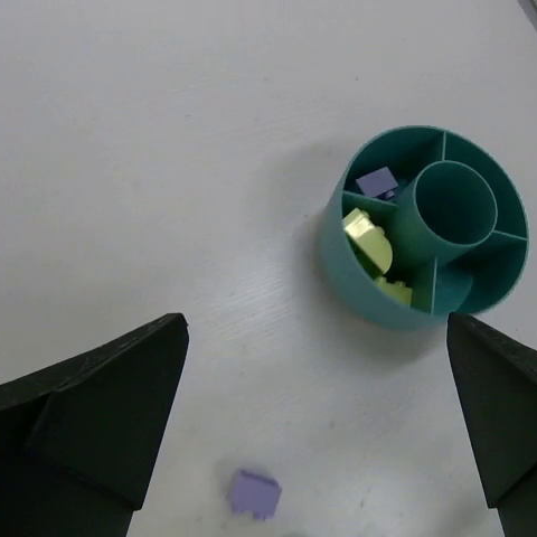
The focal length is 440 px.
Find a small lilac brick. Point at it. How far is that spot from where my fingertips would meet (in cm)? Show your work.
Where the fingertips would meet: at (313, 322), depth: about 14.9 cm
Small lilac brick: at (254, 495), depth: about 29.4 cm
Forward = object depth - fingertip depth = 29.4 - 14.9 = 14.5 cm
Right of the fingertips: about -4.6 cm
Down from the fingertips: about 13.3 cm
Straight-line distance = sqrt(forward^2 + right^2 + down^2) = sqrt(14.5^2 + (-4.6)^2 + 13.3^2) = 20.2 cm
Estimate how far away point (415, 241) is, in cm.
30.0
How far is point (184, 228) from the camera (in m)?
0.363
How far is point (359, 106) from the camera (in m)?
0.440
